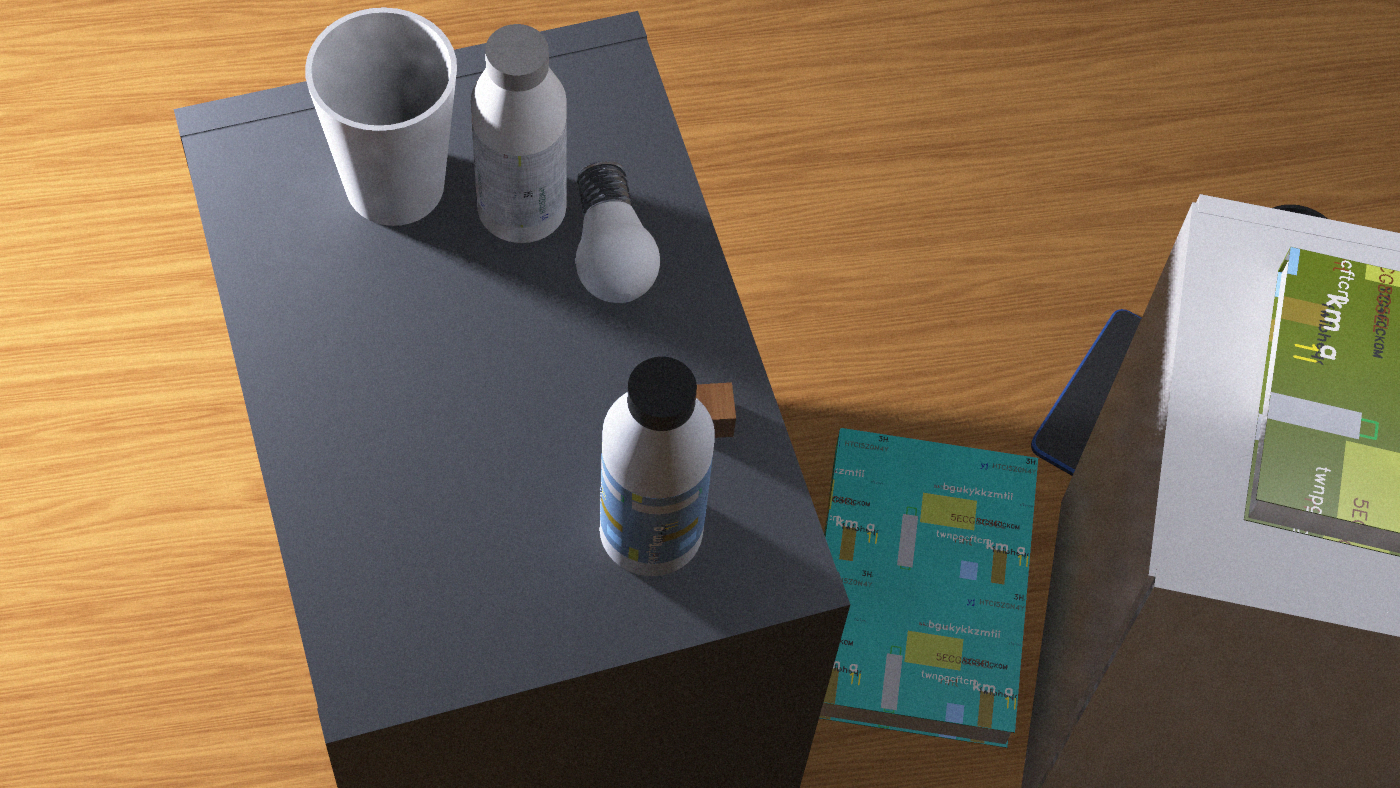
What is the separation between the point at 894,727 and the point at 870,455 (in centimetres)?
19.3

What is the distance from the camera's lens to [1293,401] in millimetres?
1215

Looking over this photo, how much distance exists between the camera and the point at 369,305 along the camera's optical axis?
3.878ft

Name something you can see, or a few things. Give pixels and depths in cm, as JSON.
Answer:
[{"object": "bottle", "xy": [655, 470], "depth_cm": 102.4}]

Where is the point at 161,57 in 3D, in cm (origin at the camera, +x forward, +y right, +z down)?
(178.8, -41.6, -26.0)

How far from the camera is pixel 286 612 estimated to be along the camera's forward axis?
1.58m

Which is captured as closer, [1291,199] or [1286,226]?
[1286,226]

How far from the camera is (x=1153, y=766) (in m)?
1.40

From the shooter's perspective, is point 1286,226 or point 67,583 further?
point 67,583

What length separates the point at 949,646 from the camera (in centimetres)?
155.7

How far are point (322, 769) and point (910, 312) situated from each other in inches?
21.36

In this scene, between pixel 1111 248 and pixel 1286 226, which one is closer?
pixel 1286 226

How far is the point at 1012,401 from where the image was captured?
168.3cm

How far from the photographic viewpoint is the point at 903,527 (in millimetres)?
1597

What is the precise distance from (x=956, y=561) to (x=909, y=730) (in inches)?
4.74

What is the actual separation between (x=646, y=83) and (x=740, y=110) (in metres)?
0.54

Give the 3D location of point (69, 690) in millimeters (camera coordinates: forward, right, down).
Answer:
(1543, -421, 198)

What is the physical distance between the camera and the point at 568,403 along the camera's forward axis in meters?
1.16
